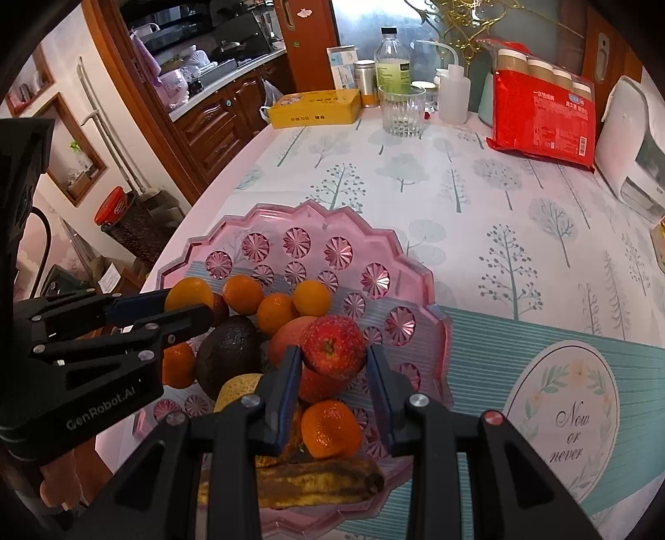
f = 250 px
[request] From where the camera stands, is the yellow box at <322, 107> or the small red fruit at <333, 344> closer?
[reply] The small red fruit.
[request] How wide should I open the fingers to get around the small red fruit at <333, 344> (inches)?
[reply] Approx. 1.1 in.
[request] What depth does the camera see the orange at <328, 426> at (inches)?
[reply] Approx. 5.4 in.
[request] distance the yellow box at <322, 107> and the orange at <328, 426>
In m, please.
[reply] Approx. 0.506 m.
